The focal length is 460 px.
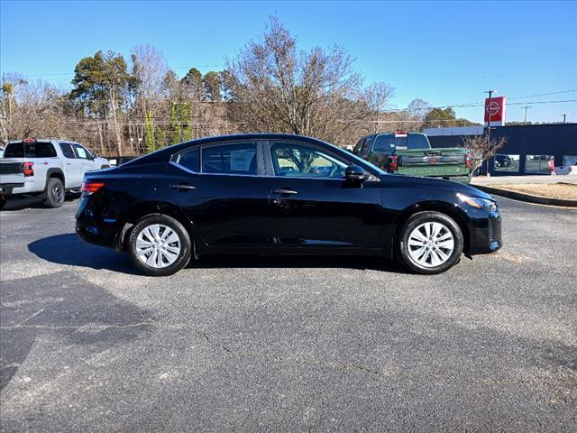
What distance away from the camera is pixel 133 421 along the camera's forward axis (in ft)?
8.46

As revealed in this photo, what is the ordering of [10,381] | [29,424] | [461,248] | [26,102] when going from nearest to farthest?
[29,424], [10,381], [461,248], [26,102]

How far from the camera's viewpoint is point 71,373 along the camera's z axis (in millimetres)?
3121

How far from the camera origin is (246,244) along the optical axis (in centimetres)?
521

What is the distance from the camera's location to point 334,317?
4.00 metres

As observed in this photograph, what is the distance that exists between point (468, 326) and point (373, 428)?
1.67m

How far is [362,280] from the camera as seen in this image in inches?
198

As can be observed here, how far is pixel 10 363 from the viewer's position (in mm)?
3287

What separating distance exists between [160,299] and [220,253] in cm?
98

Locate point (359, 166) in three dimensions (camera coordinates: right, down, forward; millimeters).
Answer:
(802, -567, 5176)

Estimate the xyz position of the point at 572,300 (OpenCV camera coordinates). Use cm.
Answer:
(269, 80, 432)

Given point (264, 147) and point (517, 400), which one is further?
point (264, 147)

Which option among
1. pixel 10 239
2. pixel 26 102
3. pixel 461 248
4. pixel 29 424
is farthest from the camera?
pixel 26 102

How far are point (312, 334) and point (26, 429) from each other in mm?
2010

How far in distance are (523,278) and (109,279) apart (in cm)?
463

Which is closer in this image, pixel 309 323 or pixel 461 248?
pixel 309 323

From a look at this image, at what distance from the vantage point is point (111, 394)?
9.37 ft

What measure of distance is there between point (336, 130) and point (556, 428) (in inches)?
842

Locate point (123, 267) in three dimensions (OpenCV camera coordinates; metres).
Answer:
(-2.05, 0.64, 5.70)

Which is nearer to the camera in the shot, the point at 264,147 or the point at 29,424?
the point at 29,424

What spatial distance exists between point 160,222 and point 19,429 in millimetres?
2880

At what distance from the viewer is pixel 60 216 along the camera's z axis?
1021cm

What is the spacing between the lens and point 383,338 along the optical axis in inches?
140
